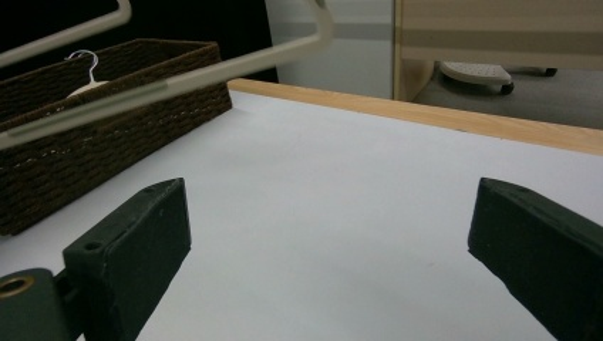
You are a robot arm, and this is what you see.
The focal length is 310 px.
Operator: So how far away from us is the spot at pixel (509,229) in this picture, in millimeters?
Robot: 79 millimeters
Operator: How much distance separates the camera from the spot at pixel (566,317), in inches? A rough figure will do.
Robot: 3 inches
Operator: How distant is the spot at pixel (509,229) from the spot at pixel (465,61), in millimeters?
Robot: 1479 millimeters
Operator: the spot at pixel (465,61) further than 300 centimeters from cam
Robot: No
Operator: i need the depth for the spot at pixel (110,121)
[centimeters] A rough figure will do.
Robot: 42 centimeters
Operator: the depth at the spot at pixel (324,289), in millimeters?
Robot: 259 millimeters
